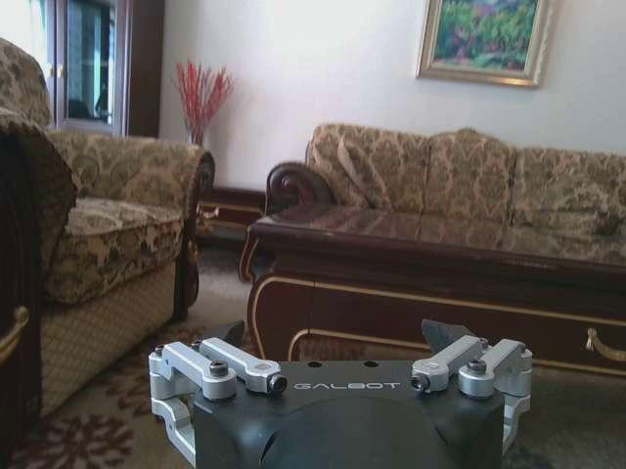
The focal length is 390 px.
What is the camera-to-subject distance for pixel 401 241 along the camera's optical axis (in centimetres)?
67.1

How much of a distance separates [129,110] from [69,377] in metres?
2.038

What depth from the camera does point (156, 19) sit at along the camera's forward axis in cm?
258.0

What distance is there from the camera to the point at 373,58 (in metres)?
2.635

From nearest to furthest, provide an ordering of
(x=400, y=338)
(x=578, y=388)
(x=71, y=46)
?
(x=400, y=338), (x=578, y=388), (x=71, y=46)

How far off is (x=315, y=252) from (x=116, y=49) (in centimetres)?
238.9

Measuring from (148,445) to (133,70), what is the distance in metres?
2.335

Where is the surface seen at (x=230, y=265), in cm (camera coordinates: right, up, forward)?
(-54.0, -15.6, 243.7)

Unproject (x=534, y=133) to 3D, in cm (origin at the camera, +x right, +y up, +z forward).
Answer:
(149.0, 73.3, 261.5)

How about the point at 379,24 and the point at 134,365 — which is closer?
the point at 134,365

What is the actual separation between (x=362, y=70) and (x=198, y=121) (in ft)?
3.873

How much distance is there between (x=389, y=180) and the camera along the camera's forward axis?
237.2cm

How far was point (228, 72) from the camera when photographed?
8.941ft

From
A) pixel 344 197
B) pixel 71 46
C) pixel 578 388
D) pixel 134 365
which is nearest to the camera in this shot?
pixel 134 365

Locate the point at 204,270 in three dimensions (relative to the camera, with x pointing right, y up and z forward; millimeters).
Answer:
(-644, -172, 2239)

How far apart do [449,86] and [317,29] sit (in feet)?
3.234

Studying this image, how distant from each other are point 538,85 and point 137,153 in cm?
255.0

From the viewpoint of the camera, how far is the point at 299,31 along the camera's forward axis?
265.0 centimetres

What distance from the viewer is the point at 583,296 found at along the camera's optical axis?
678 mm

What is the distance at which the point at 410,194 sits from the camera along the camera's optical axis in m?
2.393

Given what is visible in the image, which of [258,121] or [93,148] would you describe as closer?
[93,148]

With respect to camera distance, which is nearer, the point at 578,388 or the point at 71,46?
the point at 578,388

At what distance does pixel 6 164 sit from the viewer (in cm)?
56.3
